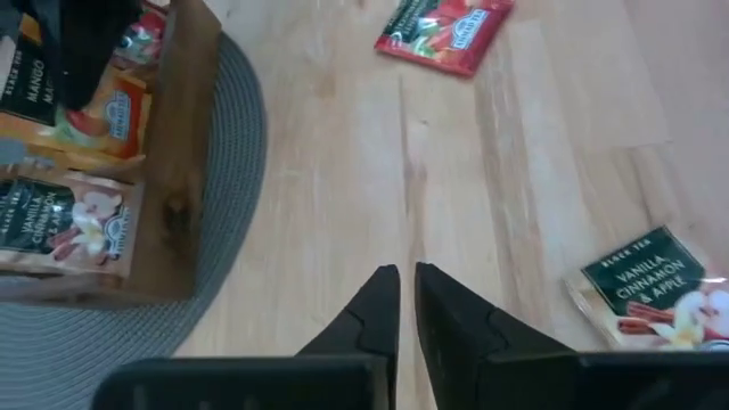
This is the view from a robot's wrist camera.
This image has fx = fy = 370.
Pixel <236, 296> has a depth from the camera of 23 cm.
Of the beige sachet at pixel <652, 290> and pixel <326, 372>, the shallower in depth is pixel <326, 372>.
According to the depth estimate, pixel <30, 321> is 27 cm from the camera.
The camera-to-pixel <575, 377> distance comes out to 4 cm.
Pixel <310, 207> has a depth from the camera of 24 cm.
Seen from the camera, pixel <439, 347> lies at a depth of 8 cm.
